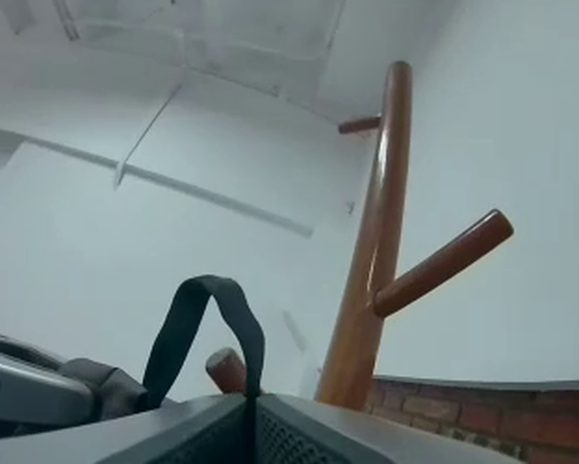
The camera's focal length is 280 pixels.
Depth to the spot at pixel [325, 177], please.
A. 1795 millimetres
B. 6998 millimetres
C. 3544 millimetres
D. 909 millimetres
A
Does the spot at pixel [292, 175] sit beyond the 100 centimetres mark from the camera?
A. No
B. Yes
B
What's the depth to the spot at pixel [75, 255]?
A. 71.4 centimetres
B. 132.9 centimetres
B
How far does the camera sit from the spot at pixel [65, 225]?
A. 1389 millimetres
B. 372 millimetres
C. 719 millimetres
A
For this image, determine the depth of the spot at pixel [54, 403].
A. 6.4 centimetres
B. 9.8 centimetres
B
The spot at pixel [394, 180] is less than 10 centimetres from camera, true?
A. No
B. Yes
A
